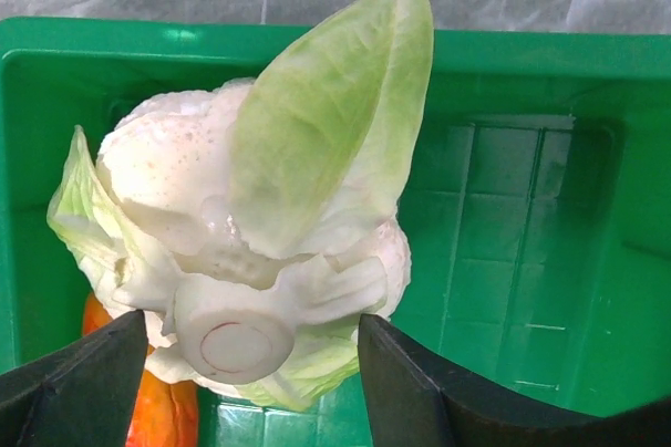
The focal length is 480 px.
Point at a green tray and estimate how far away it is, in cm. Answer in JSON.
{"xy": [567, 205], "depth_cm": 19.5}
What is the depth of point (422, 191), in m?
0.202
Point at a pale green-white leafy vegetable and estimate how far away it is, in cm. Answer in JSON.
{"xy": [225, 226], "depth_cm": 13.2}
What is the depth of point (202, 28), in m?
0.143
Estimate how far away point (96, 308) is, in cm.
19.5
